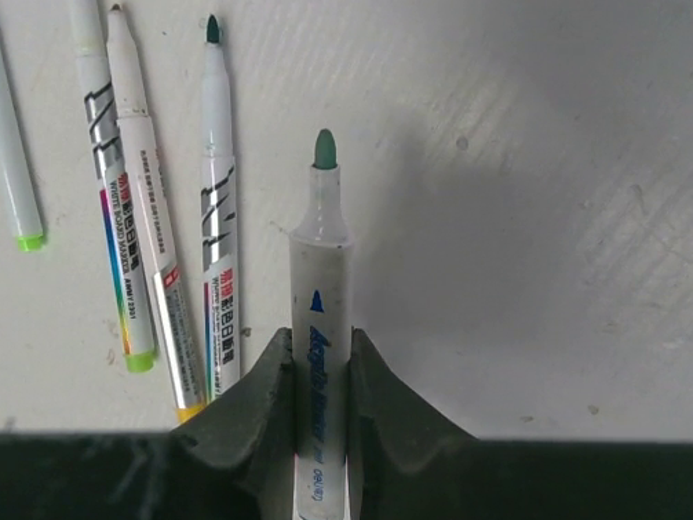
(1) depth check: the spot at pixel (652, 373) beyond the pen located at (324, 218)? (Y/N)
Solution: Y
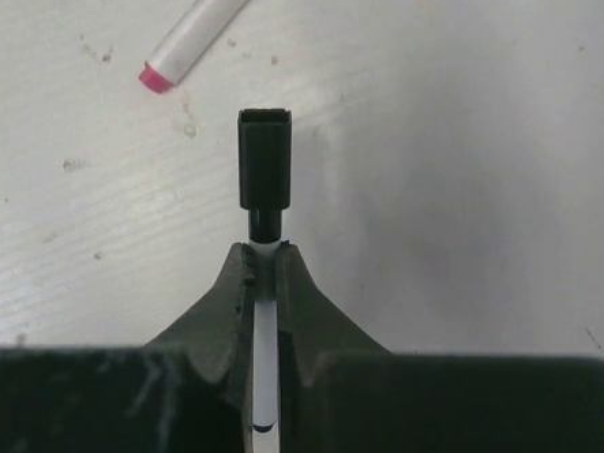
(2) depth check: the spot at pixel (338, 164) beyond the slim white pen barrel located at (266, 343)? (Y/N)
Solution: Y
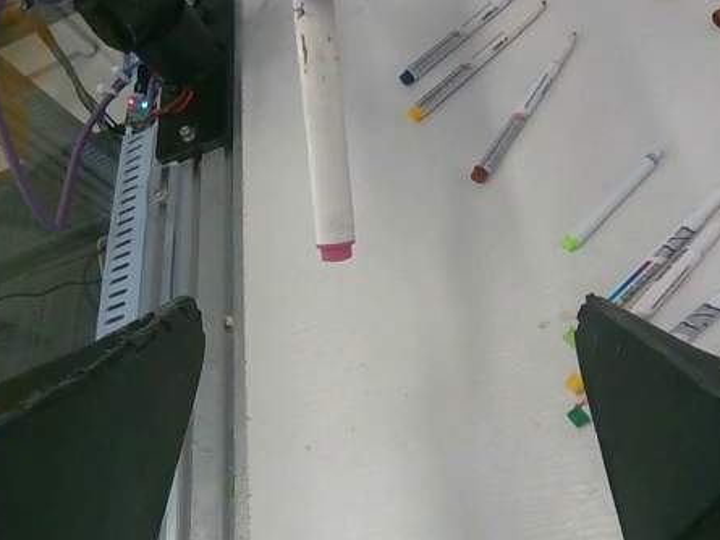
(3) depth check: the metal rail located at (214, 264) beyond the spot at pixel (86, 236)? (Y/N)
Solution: N
